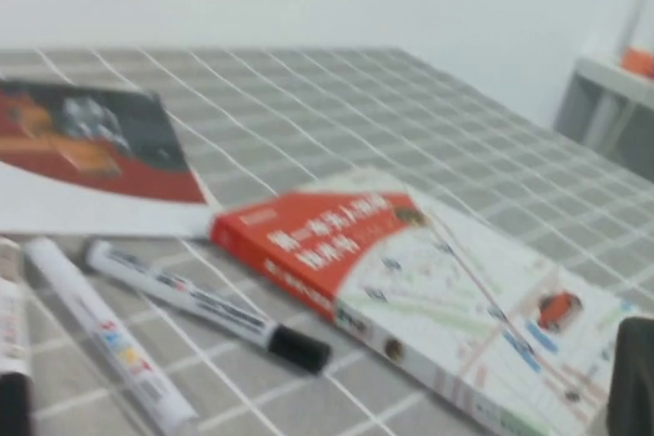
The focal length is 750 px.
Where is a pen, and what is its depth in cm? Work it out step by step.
Pixel: (306, 352)
Edges: (85, 249), (326, 361)
Span in the image = sqrt((326 - 85)^2 + (361 - 249)^2) = 266 px
Real span: about 14.4 cm
Depth = focal length * real span / span in the image = 750 * 14.4 / 266 = 40.6 cm
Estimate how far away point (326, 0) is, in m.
0.86
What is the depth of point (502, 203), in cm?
64.2
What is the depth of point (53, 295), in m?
0.39
